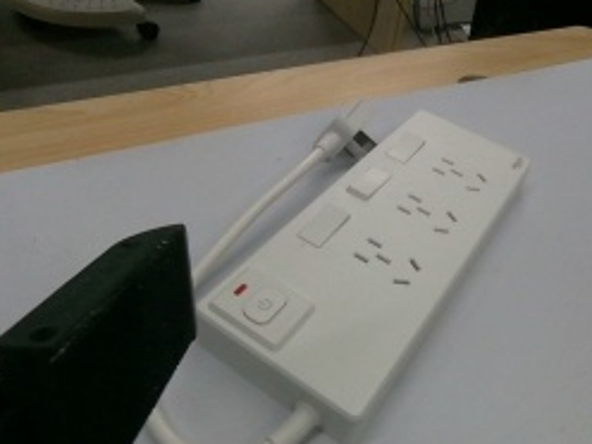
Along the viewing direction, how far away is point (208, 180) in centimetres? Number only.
32.5

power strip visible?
yes

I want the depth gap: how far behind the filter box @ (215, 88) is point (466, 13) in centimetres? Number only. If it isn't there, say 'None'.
None

